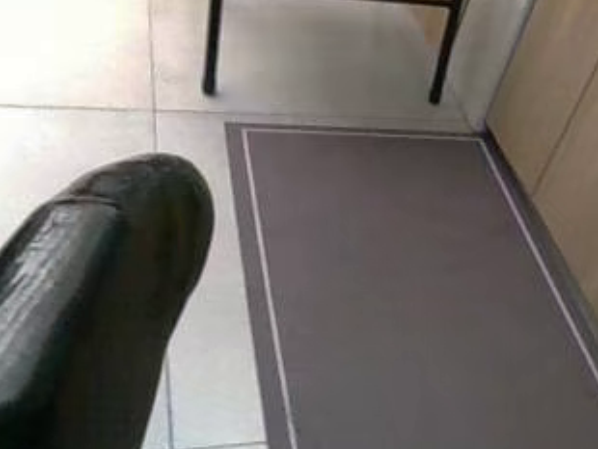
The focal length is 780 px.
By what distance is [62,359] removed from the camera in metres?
0.06

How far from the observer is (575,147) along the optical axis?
3.831ft

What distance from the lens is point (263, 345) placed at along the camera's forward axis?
1.03m

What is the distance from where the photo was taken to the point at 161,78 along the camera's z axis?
136.9 centimetres

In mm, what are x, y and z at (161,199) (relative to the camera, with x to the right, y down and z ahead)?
(-15, -3, 89)

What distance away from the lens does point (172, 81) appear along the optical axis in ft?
4.50

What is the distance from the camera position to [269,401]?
98.0 cm

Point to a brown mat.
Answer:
(421,376)

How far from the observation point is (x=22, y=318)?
0.214 feet

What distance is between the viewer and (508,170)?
136.8 cm

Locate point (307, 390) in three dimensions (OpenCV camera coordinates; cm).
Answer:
(1.2, 20.5, 99.7)

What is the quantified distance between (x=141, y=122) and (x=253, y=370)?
486 mm
